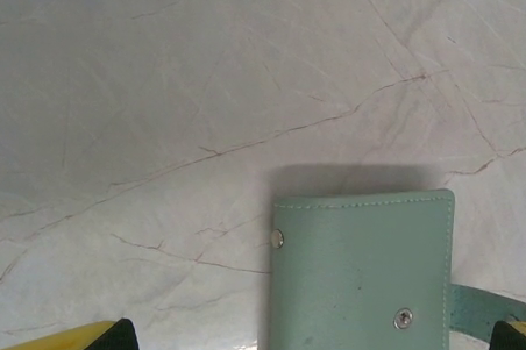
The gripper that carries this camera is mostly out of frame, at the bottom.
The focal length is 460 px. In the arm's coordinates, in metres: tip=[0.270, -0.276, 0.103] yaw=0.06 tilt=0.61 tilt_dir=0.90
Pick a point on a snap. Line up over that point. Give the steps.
Snap: at (404, 320)
Going straight down, the gripper lands at: (216, 265)
Error right in the image ≈ 0.073 m
Error up in the image ≈ -0.026 m
Image right, in the arm's axes = (cos(yaw), sin(yaw)) = (cos(0.06), sin(0.06)) = (0.998, 0.060)
Image up, in the arm's axes = (-sin(yaw), cos(yaw)) = (-0.060, 0.998)
Move = error right · image right + error up · image up = 0.073 · (0.998, 0.060) + (-0.026) · (-0.060, 0.998) = (0.074, -0.022) m
Target = tip + move = (0.270, -0.276) + (0.074, -0.022) = (0.344, -0.298) m
Length of the move = √(0.074² + (-0.022)²) = 0.077 m
Lined up before the move (within 0.02 m)? 0.077 ≥ 0.02, so no
